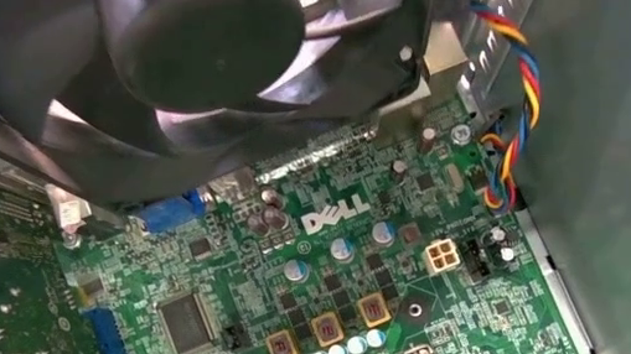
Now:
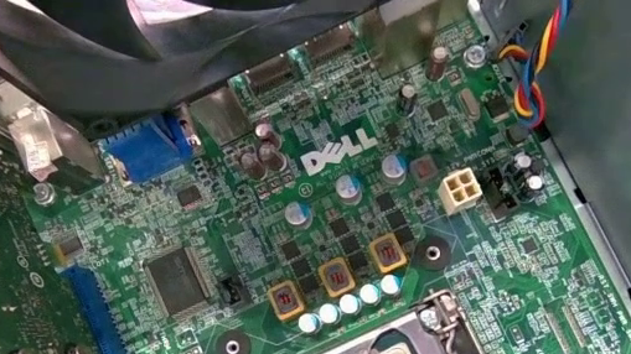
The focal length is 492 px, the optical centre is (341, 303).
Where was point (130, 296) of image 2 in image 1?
[144, 335]
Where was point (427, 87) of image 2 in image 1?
[417, 159]
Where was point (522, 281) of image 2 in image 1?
[493, 339]
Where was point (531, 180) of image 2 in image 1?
[504, 251]
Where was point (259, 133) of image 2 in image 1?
[265, 198]
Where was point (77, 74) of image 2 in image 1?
[112, 172]
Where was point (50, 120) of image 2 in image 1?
hidden
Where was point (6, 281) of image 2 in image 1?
[39, 328]
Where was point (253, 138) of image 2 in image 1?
[259, 199]
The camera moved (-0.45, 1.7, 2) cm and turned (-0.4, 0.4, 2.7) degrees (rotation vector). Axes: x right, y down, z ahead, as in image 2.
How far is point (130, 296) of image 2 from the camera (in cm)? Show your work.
Match in image 1: (144, 335)
Lens distortion: small
Corrected for the turn = (144, 335) rotated by (0.4, -0.4, -2.7) degrees = (142, 341)
Disparity in y = 341 - 296 = 45 px
Pixels from centre = 341 - 303 = 38 px
Depth = (focal length * move down - pixels from centre * move ahead) / disparity = (492 * 1.7 - 38 * 2) / 45 = (836.4 - 76) / 45 = 760.4 / 45 = 16.9 cm
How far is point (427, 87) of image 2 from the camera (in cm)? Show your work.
Match in image 1: (417, 159)
Lens distortion: small
Corrected for the turn = (417, 159) rotated by (0.4, -0.4, -2.7) degrees = (407, 152)
Disparity in y = 152 - 87 = 65 px
Pixels from centre = 152 - 303 = -151 px
Depth = (focal length * move down - pixels from centre * move ahead) / disparity = (492 * 1.7 - (-151) * 2) / 65 = (836.4 - (-302)) / 65 = 1138.4 / 65 = 17.5 cm
